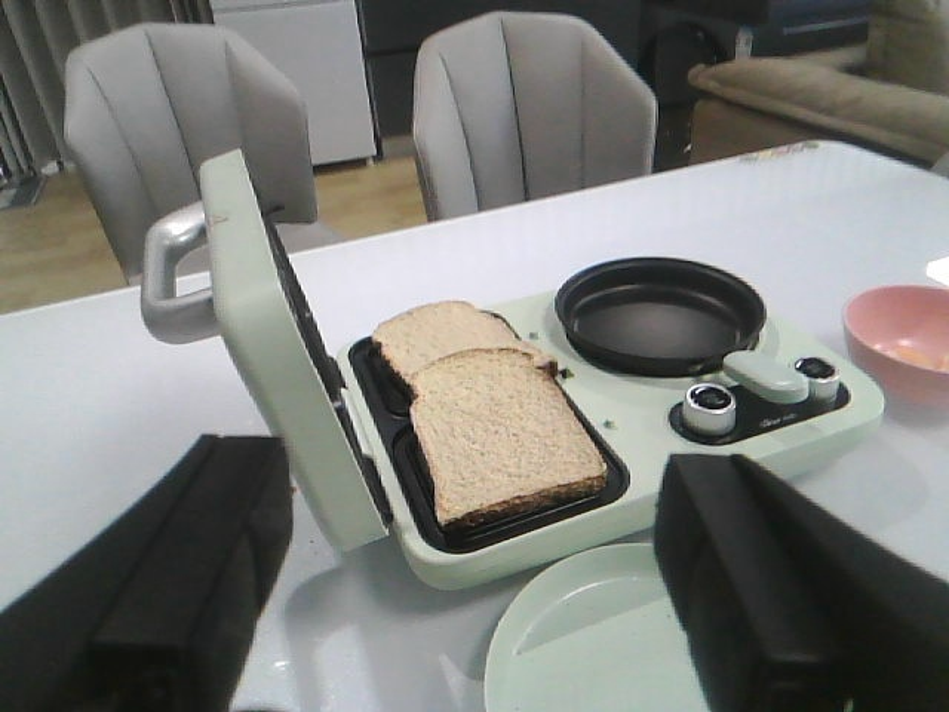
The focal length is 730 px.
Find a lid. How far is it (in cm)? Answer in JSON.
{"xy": [291, 377], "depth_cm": 31.5}
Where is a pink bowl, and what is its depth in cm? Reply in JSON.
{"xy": [897, 325], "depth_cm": 62.9}
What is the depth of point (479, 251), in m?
0.869
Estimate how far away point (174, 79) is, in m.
1.579
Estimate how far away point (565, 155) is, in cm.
145.5
